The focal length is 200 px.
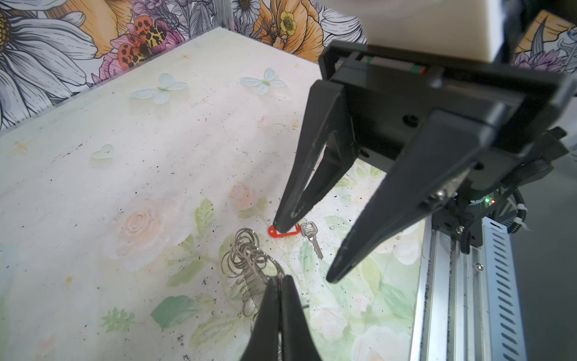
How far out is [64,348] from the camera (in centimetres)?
21.5

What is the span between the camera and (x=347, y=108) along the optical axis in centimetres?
11.5

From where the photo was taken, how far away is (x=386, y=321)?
254 mm

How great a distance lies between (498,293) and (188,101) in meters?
0.619

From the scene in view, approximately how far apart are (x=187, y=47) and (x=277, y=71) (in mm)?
275

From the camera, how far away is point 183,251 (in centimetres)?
27.8

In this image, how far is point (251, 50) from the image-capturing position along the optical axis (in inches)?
23.92

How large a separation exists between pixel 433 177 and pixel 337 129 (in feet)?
0.175

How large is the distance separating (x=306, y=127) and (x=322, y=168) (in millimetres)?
40

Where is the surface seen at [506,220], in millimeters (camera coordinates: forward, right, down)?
(352, 393, 77)

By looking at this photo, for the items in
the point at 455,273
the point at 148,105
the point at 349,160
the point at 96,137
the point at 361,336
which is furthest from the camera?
the point at 148,105

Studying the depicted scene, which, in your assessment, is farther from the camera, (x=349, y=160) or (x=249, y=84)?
(x=249, y=84)

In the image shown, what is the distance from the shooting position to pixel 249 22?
0.701 metres

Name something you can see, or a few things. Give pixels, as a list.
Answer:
- red tag [274,232]

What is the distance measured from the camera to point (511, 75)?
2.85 inches

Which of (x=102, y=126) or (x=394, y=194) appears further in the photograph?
(x=102, y=126)

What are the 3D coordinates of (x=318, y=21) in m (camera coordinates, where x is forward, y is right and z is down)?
(0.595, 0.111, -0.419)

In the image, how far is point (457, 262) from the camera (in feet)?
1.001
